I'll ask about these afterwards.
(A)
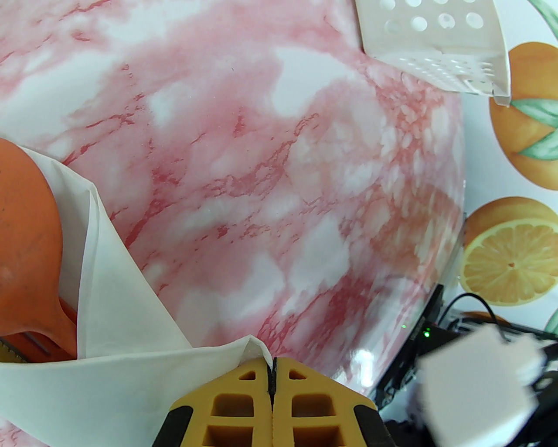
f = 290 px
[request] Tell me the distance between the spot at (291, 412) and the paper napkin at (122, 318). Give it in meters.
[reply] About 0.051 meters
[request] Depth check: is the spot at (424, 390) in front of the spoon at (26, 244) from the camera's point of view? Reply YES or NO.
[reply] NO
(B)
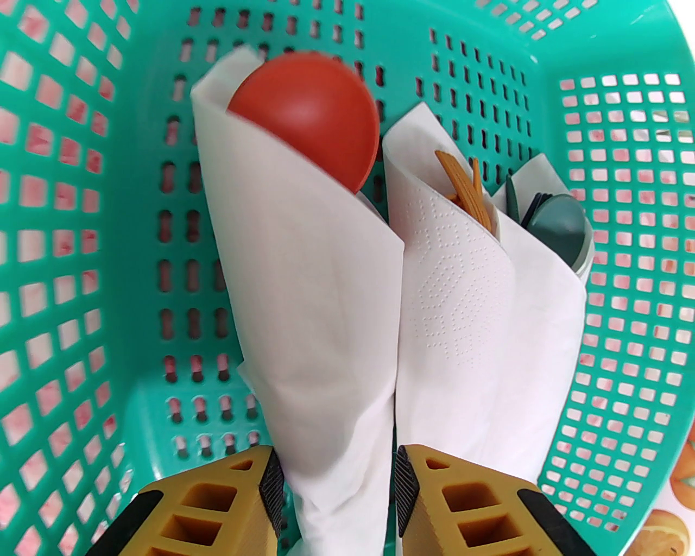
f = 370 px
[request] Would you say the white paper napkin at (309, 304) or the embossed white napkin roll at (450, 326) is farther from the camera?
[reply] The embossed white napkin roll
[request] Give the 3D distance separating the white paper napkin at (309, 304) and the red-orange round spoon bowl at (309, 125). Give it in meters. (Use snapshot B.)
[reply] About 0.044 meters
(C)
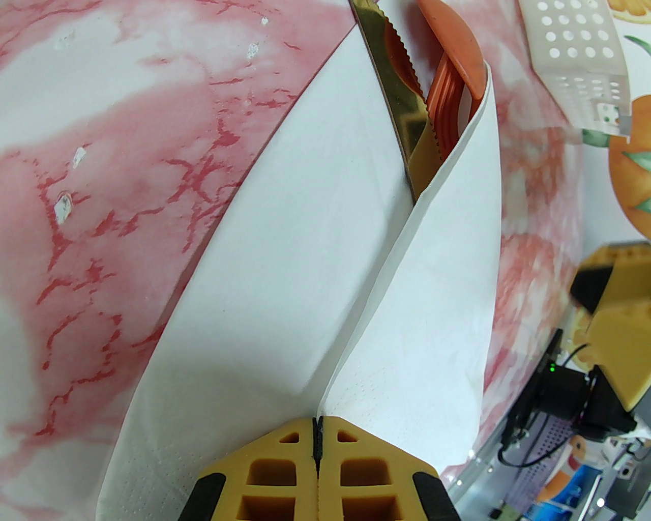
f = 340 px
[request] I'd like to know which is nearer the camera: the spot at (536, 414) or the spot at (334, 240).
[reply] The spot at (334, 240)
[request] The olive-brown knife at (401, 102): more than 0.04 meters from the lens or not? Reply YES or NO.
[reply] YES
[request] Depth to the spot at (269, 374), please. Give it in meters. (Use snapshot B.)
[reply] About 0.085 meters
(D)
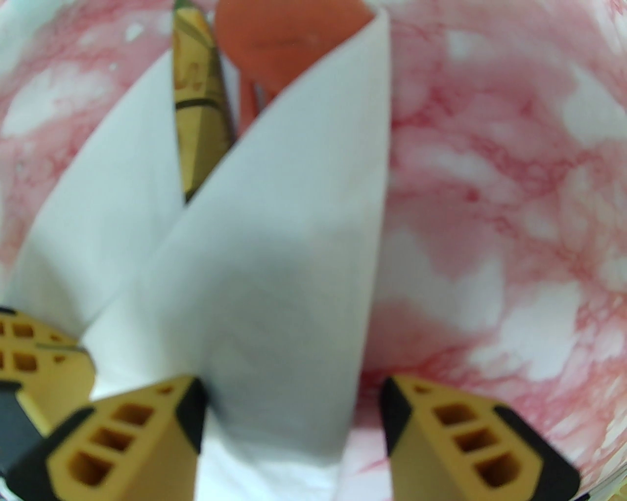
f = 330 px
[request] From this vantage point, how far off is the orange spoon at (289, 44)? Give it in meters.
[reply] About 0.071 meters
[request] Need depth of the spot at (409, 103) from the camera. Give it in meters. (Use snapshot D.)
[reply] About 0.077 meters
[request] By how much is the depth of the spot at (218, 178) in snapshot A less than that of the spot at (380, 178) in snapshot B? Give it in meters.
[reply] 0.033 meters
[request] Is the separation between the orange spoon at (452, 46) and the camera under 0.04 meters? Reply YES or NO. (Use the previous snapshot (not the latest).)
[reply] NO
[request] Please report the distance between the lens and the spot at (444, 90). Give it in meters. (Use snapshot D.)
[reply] About 0.075 meters
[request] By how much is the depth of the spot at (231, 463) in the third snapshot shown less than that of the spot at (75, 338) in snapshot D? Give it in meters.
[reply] 0.033 meters
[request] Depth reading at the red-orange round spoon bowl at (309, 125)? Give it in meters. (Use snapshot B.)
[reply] About 0.086 meters
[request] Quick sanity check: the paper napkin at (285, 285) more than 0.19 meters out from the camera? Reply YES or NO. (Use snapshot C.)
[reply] NO
